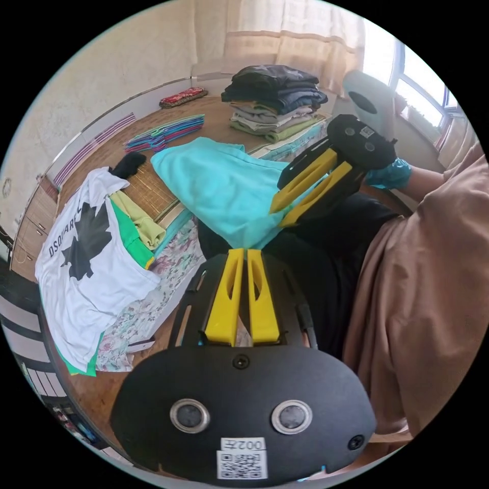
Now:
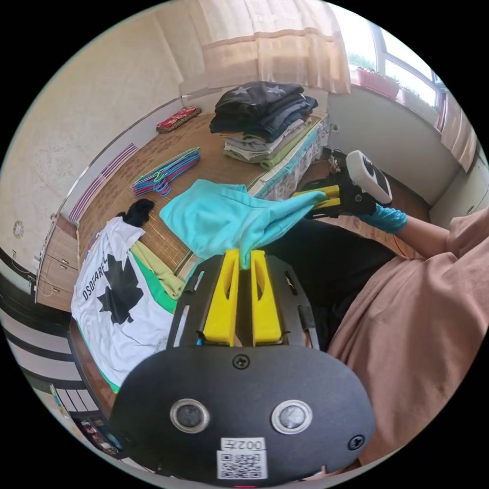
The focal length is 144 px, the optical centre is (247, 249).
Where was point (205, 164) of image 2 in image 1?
[207, 131]
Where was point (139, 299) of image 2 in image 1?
[105, 246]
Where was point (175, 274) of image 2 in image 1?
[156, 222]
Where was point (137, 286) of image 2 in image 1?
[107, 229]
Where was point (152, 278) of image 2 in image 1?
[127, 222]
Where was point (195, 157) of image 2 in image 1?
[199, 122]
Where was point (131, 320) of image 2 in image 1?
[91, 274]
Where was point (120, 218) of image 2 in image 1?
[106, 168]
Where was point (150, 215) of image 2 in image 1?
[139, 169]
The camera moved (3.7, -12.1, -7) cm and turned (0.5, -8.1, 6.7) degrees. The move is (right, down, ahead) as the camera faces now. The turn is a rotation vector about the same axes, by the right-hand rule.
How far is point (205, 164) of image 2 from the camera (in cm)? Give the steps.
Same point in image 1: (207, 131)
Lens distortion: too large to triangulate
Depth ≈ 68.5 cm
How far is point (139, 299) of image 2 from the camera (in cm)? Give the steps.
Same point in image 1: (105, 246)
Lens distortion: too large to triangulate
Depth ≈ 34.6 cm
